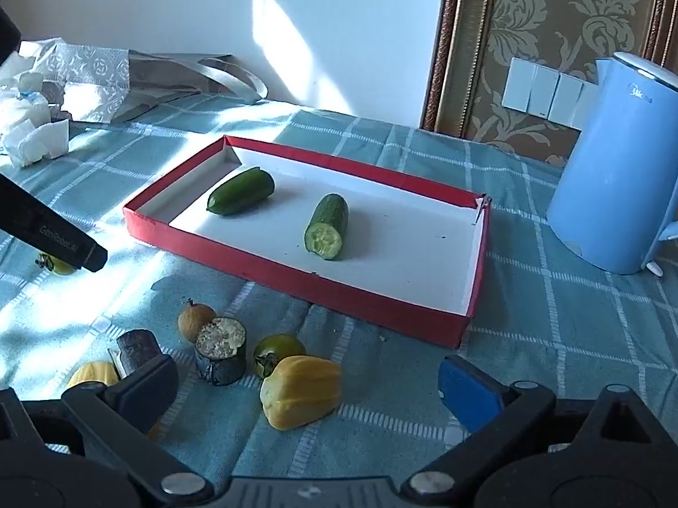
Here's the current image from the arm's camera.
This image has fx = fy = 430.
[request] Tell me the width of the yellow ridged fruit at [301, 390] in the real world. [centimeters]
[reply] Somewhere near 5.1 centimeters.
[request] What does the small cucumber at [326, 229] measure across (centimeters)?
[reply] Around 3.2 centimeters, I'd say.
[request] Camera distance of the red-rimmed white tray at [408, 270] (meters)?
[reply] About 0.367 meters from the camera.
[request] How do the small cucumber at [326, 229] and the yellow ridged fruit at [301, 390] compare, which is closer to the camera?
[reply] Looks like the yellow ridged fruit.
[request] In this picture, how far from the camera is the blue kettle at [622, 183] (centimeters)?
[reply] Maybe 35.2 centimeters.
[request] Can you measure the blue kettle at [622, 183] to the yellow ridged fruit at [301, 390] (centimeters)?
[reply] Roughly 38.6 centimeters.
